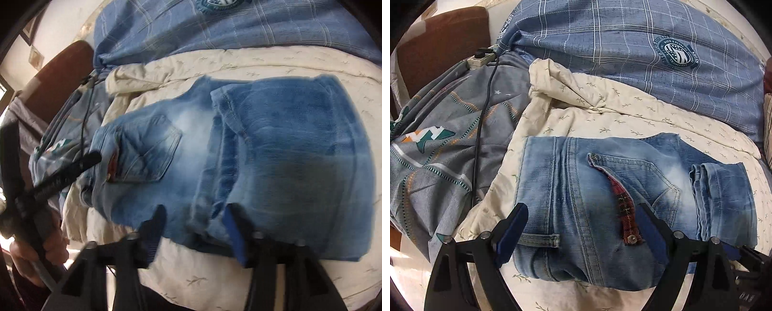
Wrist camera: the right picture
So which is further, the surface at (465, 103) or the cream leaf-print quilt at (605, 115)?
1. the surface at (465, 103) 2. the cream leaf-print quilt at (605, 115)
2.

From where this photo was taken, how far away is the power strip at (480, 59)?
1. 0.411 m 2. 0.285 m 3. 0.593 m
2.

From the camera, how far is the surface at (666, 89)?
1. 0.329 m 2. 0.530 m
1.

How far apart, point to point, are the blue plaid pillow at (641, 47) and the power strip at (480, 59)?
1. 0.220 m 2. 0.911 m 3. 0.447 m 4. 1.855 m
3.

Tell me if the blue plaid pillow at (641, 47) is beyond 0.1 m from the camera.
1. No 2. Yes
2.

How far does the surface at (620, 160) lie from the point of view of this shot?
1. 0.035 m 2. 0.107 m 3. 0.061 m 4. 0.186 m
4.

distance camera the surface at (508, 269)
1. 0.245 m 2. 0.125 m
2.

